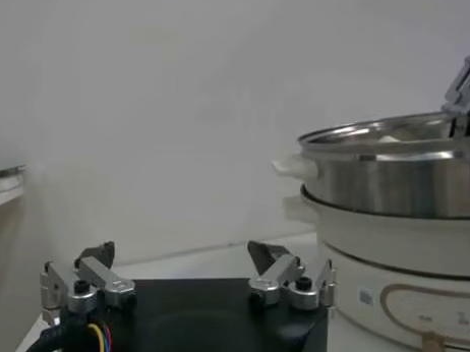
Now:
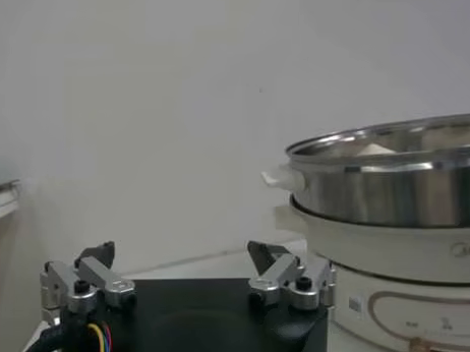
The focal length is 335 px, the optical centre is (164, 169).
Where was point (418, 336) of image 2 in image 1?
[432, 330]
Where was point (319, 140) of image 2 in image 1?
[333, 131]
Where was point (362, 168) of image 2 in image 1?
[378, 156]
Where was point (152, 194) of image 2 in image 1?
[158, 184]
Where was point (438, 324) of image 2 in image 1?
[454, 318]
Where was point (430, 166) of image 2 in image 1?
[450, 155]
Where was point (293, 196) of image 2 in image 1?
[304, 187]
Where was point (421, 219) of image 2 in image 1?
[440, 210]
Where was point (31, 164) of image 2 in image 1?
[37, 150]
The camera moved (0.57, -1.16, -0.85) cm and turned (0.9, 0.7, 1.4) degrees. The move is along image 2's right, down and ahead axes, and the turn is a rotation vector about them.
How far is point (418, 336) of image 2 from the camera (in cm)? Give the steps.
Match in image 1: (432, 330)
Lens distortion: small
Corrected for the turn = (432, 330) rotated by (-0.9, -0.7, -1.4) degrees = (431, 328)
Disparity in x = 431 - 418 = 13 px
Pixels from centre = 431 - 164 = 267 px
Depth = (focal length × move right - pixels from centre × move ahead) / disparity = (335 × 0.57 - 267 × (-0.85)) / 13 = (190.95 - (-226.95)) / 13 = 417.9 / 13 = 32.1 cm
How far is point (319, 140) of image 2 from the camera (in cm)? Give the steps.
Match in image 1: (333, 131)
Lens distortion: small
Corrected for the turn = (333, 131) rotated by (-0.9, -0.7, -1.4) degrees = (327, 133)
Disparity in x = 327 - 319 = 8 px, too small to triangulate
Depth ≈ 51.7 cm
